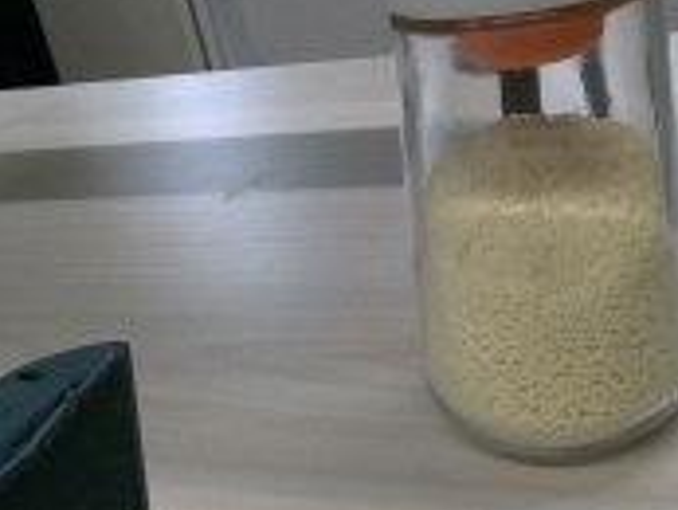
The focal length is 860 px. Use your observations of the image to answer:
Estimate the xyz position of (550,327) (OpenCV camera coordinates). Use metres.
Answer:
(0.044, 0.015, 0.171)

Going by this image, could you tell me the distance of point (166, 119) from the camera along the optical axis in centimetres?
50.3

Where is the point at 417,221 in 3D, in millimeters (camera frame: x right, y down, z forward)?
(18, -7, 187)

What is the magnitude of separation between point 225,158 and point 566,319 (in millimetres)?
280

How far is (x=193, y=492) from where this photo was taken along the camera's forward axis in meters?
0.204

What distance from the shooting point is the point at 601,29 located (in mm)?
153

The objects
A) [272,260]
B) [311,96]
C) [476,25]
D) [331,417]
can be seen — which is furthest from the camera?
[311,96]

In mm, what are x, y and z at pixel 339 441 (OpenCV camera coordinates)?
(1, 46, 210)

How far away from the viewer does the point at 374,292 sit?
0.905 ft

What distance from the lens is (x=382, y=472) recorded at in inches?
7.75

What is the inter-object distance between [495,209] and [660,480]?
69 millimetres

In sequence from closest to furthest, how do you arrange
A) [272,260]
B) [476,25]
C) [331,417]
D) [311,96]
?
[476,25]
[331,417]
[272,260]
[311,96]

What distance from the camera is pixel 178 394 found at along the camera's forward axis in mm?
245

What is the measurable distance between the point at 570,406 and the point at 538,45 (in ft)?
0.245

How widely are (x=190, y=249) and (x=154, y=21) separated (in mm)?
1363

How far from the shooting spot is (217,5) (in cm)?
157.9

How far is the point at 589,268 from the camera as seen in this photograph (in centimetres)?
16.6

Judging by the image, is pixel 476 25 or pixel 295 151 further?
pixel 295 151

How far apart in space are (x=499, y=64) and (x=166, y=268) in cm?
19.4

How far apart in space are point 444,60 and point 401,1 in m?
0.013

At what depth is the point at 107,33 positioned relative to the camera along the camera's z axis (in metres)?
1.649

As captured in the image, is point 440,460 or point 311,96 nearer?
point 440,460
